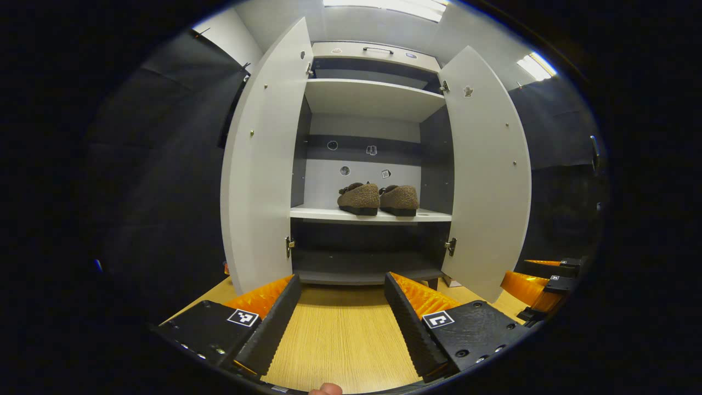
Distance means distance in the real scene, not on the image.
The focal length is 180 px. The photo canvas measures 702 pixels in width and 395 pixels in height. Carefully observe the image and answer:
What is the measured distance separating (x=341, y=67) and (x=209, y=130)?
0.741m

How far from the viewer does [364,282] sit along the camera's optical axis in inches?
17.29

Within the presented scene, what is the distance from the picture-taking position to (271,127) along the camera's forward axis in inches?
10.71

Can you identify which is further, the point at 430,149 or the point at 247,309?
the point at 430,149

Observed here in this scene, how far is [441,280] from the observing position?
0.566 m

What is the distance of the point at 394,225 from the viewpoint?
712mm

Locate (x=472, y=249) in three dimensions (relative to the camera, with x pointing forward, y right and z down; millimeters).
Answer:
(333, 299, 138)

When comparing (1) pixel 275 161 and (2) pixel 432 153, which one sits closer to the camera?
(1) pixel 275 161

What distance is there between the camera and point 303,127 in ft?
1.783

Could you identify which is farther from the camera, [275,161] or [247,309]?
[275,161]

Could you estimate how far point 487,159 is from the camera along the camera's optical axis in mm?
295

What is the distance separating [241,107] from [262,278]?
0.303 metres

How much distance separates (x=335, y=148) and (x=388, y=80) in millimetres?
409

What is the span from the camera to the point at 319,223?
2.284ft

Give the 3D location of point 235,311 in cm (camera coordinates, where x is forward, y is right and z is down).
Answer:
(6.4, -6.5, 7.3)

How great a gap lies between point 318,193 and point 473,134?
23.76 inches

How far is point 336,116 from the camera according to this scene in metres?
0.660
